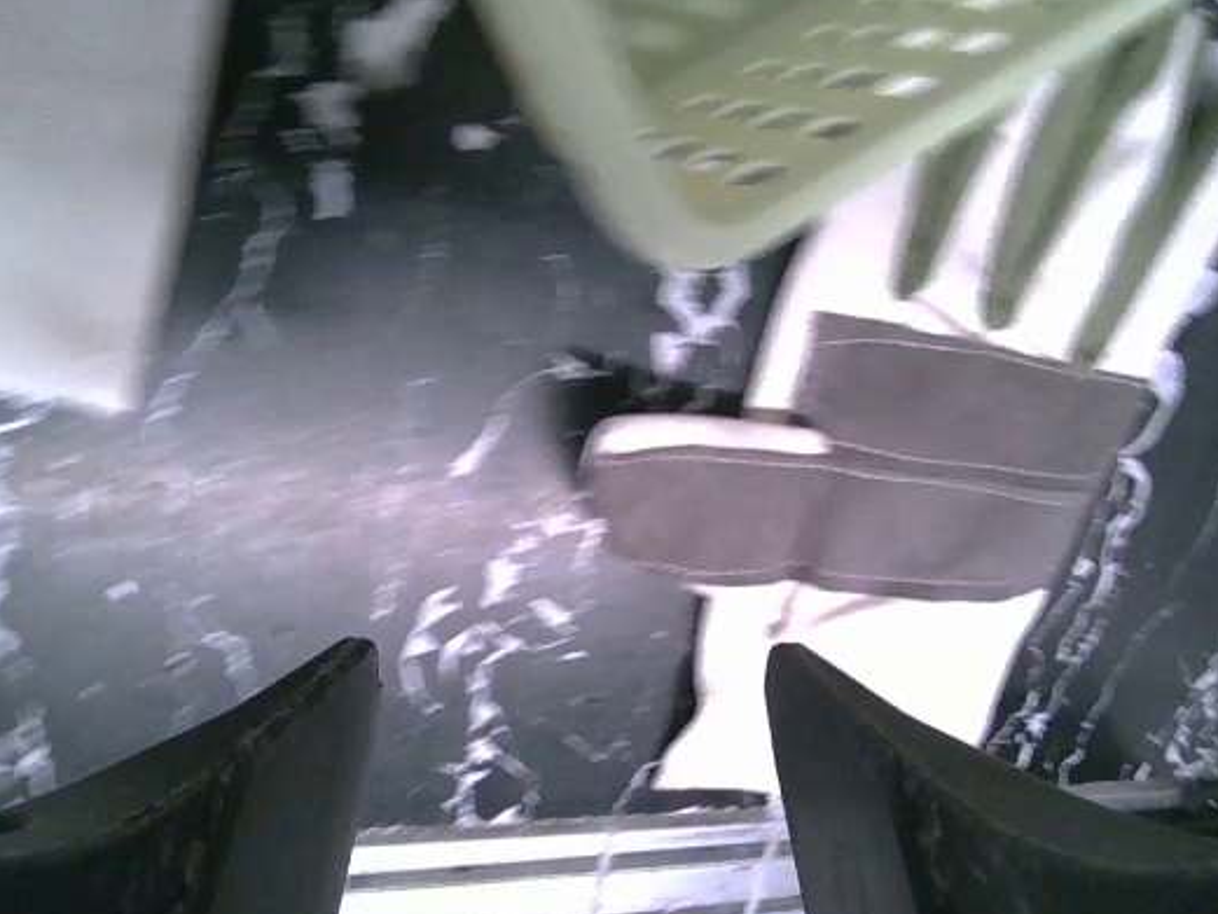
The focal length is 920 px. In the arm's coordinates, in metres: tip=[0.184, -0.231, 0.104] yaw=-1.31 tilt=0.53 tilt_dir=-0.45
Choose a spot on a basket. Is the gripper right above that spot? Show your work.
Basket: pixel (711, 111)
Going straight down, the gripper lands at: (438, 456)
Gap right in the image ≈ 0.051 m
Gap up in the image ≈ 0.079 m
Image right, in the arm's axes = (cos(yaw), sin(yaw)) = (cos(-1.31), sin(-1.31)) = (0.258, -0.966)
Image up, in the arm's axes = (-sin(yaw), cos(yaw)) = (0.966, 0.258)
Move = gap right × image right + gap up × image up = 0.051 × (0.258, -0.966) + 0.079 × (0.966, 0.258) = (0.089, -0.029) m
New position = tip + move = (0.184, -0.231) + (0.089, -0.029) = (0.273, -0.260) m
Distance to move = √(0.089² + (-0.029)²) = 0.094 m
Lined up (within 0.02 m)? 0.094 ≥ 0.02, so no
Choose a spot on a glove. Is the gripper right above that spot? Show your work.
Glove: pixel (976, 321)
Going straight down, the gripper lands at: (438, 456)
Gap right in the image ≈ 0.147 m
Gap up in the image ≈ 0.025 m
Image right, in the arm's axes = (cos(yaw), sin(yaw)) = (cos(-1.31), sin(-1.31)) = (0.258, -0.966)
Image up, in the arm's axes = (-sin(yaw), cos(yaw)) = (0.966, 0.258)
Move = gap right × image right + gap up × image up = 0.147 × (0.258, -0.966) + 0.025 × (0.966, 0.258) = (0.062, -0.136) m
New position = tip + move = (0.184, -0.231) + (0.062, -0.136) = (0.246, -0.367) m
Distance to move = √(0.062² + (-0.136)²) = 0.149 m
Lined up (within 0.02 m)? 0.149 ≥ 0.02, so no
